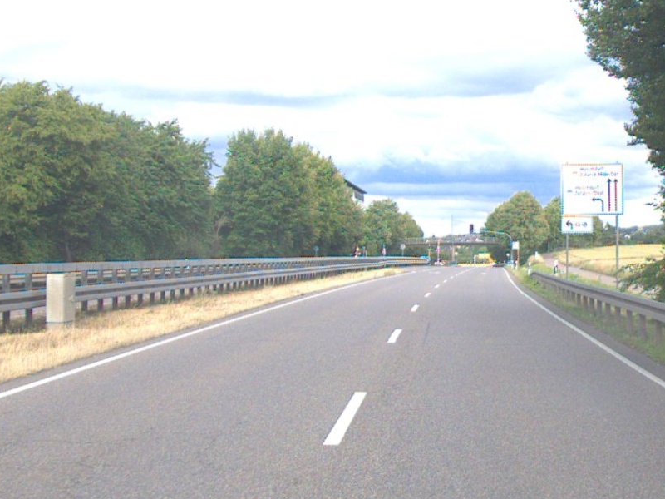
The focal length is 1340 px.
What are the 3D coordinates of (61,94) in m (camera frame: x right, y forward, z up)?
(-13.43, 68.58, 7.36)

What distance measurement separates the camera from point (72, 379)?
15.9m

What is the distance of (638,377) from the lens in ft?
53.4

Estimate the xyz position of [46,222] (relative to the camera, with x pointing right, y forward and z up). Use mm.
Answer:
(-14364, 69574, 1313)

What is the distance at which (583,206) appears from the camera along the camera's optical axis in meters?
53.4

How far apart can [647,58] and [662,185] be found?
931cm

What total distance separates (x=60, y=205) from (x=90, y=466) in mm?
61213

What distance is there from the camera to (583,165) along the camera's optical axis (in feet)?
175

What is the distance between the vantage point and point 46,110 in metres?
65.6

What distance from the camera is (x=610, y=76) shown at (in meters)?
34.8

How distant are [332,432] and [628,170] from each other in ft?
142

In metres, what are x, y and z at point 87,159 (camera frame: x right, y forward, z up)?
(-12.19, 68.91, 4.30)

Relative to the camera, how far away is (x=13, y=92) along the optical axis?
67.3m

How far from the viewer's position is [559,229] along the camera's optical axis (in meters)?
53.6

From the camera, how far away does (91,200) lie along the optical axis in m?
69.5

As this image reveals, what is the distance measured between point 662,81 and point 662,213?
8549 millimetres
